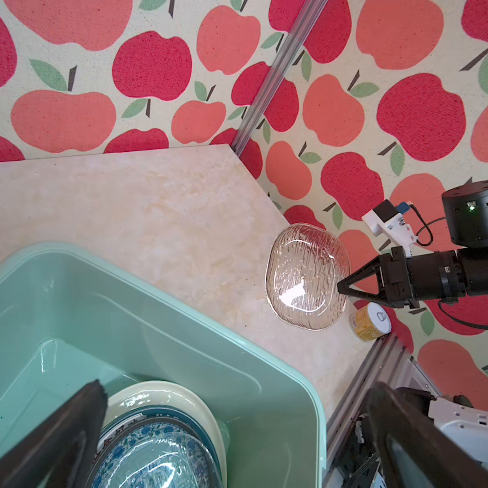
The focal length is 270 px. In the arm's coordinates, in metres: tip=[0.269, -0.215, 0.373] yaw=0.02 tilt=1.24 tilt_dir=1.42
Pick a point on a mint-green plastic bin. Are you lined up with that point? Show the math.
Mint-green plastic bin: pixel (61, 321)
Where the gripper would land if lowered vertically: (109, 466)
Gap right in the image ≈ -0.101 m
Gap up in the image ≈ 0.136 m
Image right, in the arm's axes = (cos(yaw), sin(yaw)) = (cos(0.02), sin(0.02)) = (1.000, 0.020)
Image up, in the arm's axes = (-sin(yaw), cos(yaw)) = (-0.020, 1.000)
Move = gap right * image right + gap up * image up = -0.101 * (1.000, 0.020) + 0.136 * (-0.020, 1.000) = (-0.104, 0.134) m
New position = tip + move = (0.269, -0.215) + (-0.104, 0.134) = (0.165, -0.081) m
Distance to move = sqrt((-0.104)^2 + 0.134^2) = 0.170 m
Lined up (within 0.02 m)? 0.170 >= 0.02, so no
